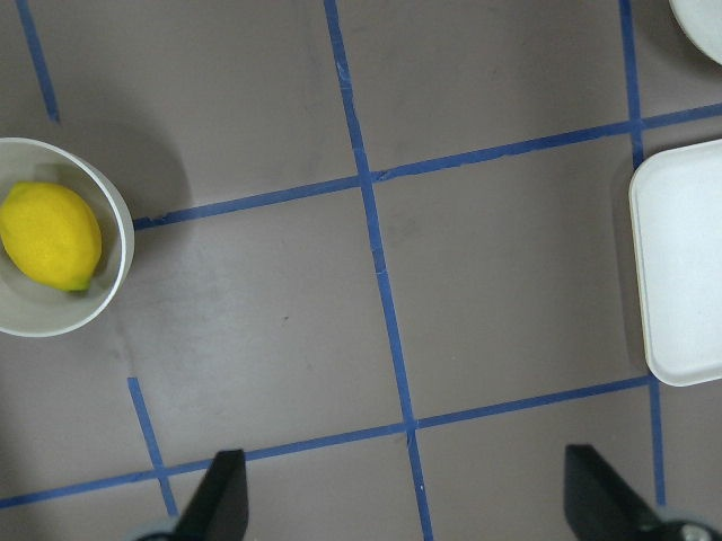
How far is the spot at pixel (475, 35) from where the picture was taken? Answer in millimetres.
It's roughly 431 millimetres from the lens.
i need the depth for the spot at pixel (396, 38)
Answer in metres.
I'd say 0.429 metres.
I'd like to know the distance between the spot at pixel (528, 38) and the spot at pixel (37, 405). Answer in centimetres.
55.1 centimetres or so.
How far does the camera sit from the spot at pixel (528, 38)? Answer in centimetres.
Roughly 43.2 centimetres.
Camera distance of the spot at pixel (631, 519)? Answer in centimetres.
Roughly 11.0 centimetres from the viewpoint.
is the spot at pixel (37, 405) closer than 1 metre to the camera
Yes
